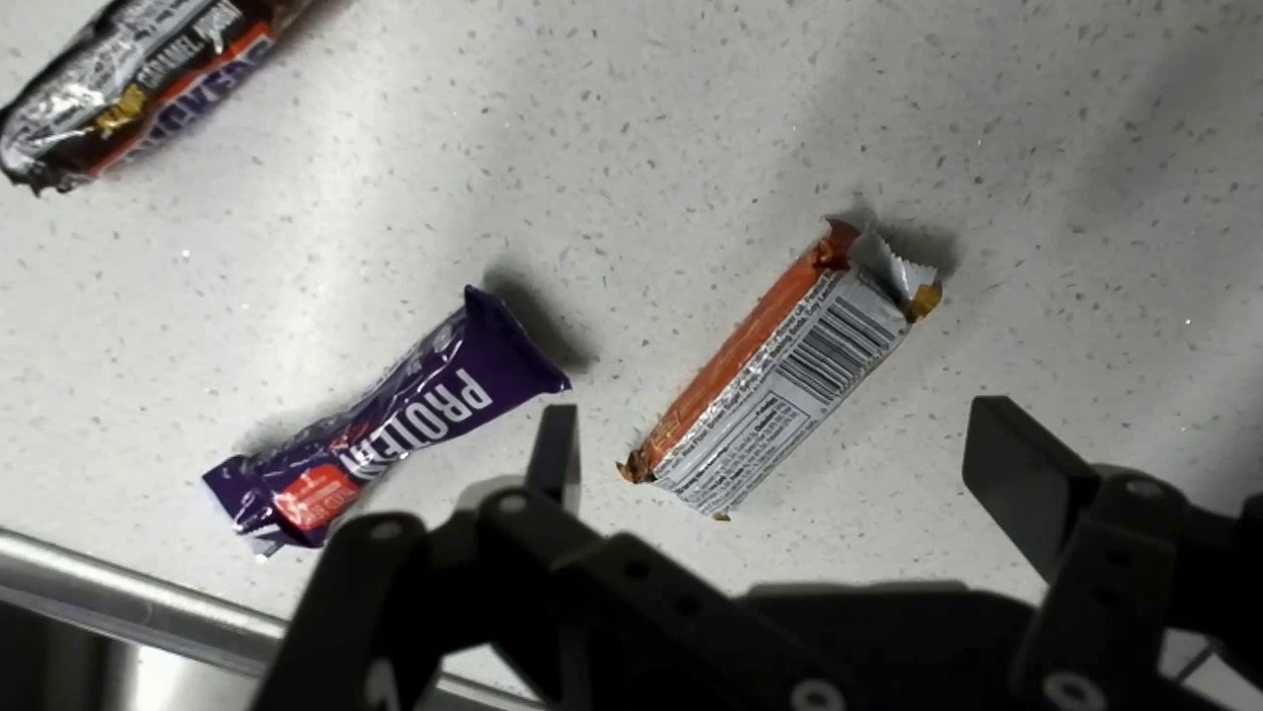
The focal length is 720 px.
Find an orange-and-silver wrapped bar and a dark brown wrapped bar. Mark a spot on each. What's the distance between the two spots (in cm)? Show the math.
Orange-and-silver wrapped bar: pixel (780, 375), depth ≈ 23.0 cm
Dark brown wrapped bar: pixel (148, 89), depth ≈ 20.1 cm
Gap in the image plane ≈ 19.8 cm
Depth gap = 23.0 - 20.1 = 2.9 cm
Straight-line distance = √(gap in the image plane² + depth gap²) = √(19.8² + 2.9²) = 20.0 cm
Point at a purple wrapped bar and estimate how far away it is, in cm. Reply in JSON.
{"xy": [395, 426], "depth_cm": 24.2}
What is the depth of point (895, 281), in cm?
22.5
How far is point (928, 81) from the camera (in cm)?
21.3
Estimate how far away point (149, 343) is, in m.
0.263
